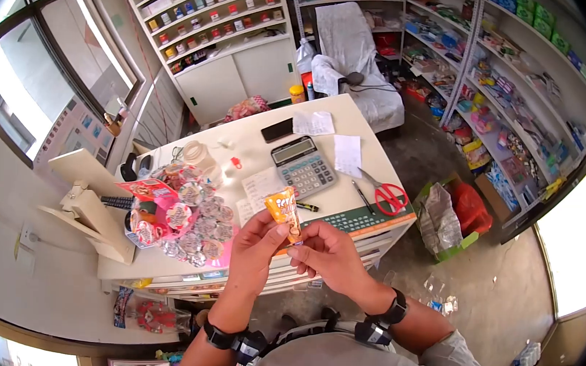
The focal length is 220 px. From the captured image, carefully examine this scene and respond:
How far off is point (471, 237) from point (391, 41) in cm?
235.9

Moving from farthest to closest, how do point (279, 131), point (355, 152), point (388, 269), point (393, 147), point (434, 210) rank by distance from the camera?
point (393, 147) → point (388, 269) → point (434, 210) → point (279, 131) → point (355, 152)

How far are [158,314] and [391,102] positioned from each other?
2.29 metres

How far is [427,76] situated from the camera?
6.340 feet

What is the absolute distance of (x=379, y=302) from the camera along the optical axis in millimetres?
279

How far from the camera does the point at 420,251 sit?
4.509ft

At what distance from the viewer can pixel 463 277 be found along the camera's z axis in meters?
1.22

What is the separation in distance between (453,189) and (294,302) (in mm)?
1370

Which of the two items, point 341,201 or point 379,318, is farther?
point 341,201

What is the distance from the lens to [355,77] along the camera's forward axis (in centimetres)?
182.2

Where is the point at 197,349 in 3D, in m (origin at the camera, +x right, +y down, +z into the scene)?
(-0.155, 0.279, 0.270)

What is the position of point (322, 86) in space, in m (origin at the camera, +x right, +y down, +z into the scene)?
(0.259, -0.838, 1.801)

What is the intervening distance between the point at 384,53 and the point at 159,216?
2.99m

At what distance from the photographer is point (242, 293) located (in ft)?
0.93

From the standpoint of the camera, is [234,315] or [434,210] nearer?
[234,315]

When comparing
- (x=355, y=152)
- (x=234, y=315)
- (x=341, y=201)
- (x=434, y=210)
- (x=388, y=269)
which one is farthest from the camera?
(x=388, y=269)

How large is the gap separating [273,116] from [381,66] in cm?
180.0

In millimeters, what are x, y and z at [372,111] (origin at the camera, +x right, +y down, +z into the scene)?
(630, -562, 1630)

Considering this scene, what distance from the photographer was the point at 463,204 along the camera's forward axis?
1.12 metres

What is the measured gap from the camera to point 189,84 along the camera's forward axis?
76.35 inches

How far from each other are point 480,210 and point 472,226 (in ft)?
0.41

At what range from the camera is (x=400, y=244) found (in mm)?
1424
